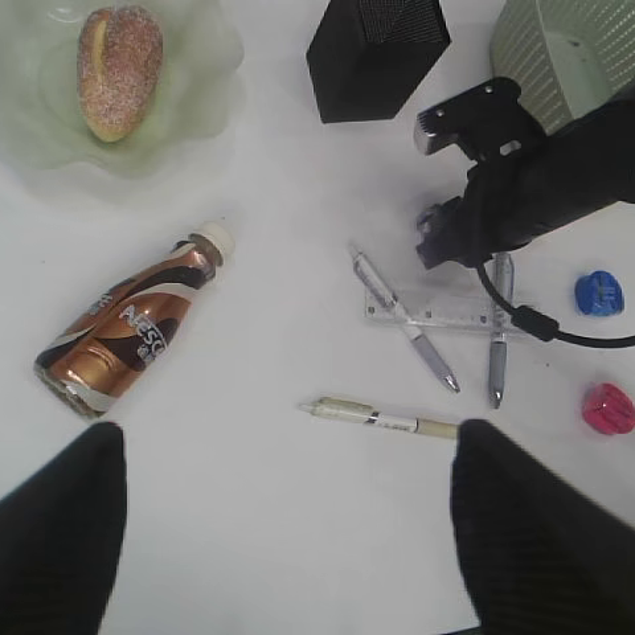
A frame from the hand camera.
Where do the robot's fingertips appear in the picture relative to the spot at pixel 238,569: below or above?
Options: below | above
above

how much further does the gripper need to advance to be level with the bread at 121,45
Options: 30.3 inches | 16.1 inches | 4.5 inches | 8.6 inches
16.1 inches

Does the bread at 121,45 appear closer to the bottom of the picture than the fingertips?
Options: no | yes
no

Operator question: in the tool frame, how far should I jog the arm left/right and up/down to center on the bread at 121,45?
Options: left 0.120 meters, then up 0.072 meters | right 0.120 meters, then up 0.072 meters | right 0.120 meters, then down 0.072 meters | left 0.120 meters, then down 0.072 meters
left 0.120 meters, then up 0.072 meters

